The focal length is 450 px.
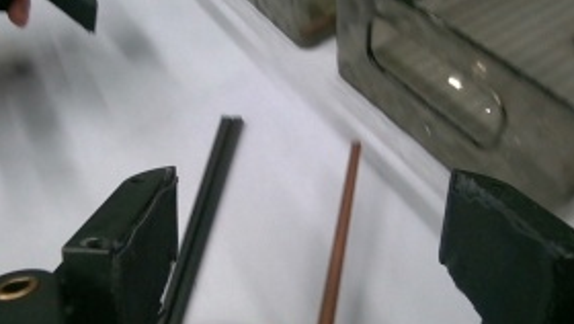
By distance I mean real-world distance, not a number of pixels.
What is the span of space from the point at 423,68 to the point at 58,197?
8.92 inches

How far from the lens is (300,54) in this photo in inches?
11.81

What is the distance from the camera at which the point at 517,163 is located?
0.184 meters

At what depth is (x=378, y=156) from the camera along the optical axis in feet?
0.786

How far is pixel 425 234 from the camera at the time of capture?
0.209 meters

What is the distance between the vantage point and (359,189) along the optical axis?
0.750 feet

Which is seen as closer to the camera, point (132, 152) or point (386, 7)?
point (386, 7)

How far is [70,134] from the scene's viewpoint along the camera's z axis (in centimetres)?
28.0

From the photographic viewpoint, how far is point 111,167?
0.258 metres

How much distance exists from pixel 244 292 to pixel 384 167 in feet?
0.314

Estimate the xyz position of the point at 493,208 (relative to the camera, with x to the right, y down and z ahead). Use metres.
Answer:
(0.037, 0.008, 0.083)

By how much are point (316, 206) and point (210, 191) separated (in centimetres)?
5.6

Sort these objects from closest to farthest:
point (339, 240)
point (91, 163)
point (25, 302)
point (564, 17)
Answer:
point (25, 302)
point (339, 240)
point (91, 163)
point (564, 17)

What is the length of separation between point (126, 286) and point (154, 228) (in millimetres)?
15

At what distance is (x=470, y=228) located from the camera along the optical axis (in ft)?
0.295

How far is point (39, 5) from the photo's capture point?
1.258 feet

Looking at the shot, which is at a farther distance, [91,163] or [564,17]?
[564,17]

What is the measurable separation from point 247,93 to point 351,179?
3.73 inches

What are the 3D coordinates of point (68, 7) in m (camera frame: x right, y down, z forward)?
(-0.134, -0.095, 0.267)

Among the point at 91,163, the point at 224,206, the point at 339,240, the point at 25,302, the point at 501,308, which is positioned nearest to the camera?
the point at 25,302

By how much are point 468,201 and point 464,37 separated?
4.19 inches

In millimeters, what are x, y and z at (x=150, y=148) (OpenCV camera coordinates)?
(-82, -8, 263)

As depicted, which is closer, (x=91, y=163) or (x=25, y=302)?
(x=25, y=302)
